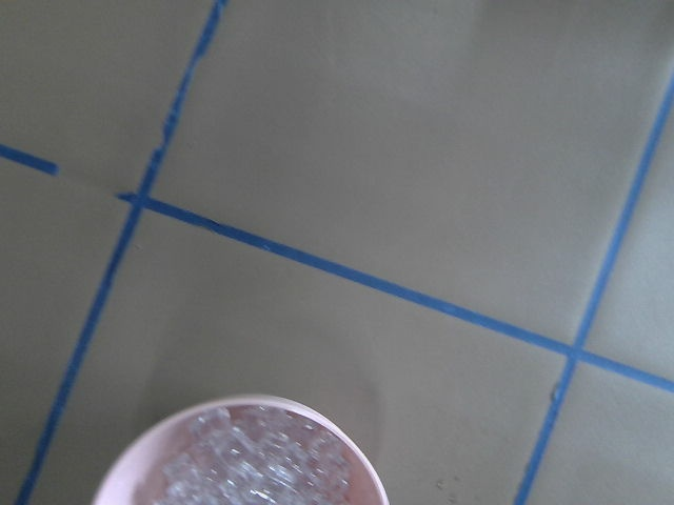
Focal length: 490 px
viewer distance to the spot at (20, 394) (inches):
15.8
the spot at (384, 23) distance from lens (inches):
16.6
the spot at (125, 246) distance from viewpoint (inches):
16.0
